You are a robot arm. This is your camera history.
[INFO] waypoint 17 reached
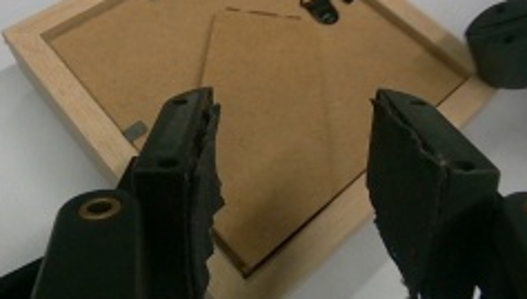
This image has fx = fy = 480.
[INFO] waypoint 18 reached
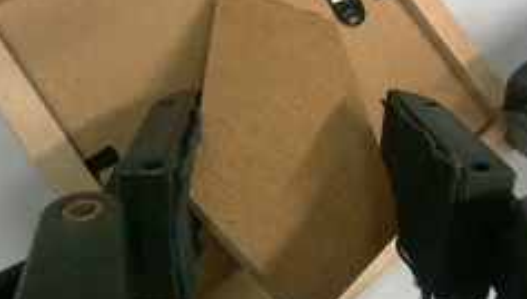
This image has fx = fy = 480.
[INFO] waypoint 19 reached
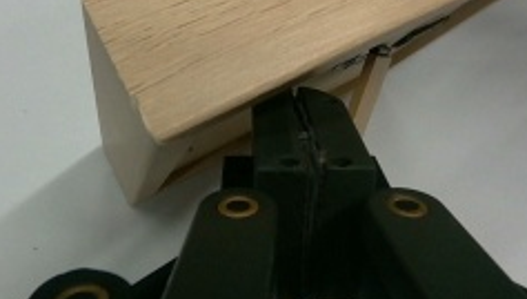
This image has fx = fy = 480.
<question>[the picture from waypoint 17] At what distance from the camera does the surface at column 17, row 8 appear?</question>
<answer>It's about 197 mm away.</answer>
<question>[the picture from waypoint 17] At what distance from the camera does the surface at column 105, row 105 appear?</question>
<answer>147 mm.</answer>
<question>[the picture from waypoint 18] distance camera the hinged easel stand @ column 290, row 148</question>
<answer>That's 89 mm.</answer>
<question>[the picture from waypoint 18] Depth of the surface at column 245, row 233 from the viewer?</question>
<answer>It's 76 mm away.</answer>
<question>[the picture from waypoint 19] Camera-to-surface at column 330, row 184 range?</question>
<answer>That's 75 mm.</answer>
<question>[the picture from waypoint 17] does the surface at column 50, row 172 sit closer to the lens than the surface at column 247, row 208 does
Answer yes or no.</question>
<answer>No</answer>
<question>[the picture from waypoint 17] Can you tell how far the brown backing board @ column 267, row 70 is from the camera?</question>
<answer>About 157 mm.</answer>
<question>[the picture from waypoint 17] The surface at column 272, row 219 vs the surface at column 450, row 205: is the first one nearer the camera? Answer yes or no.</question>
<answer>No</answer>
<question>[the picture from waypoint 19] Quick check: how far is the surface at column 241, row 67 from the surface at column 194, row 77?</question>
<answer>~7 mm</answer>
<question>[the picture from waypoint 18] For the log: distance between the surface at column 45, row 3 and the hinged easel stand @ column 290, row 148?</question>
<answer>Close to 78 mm.</answer>
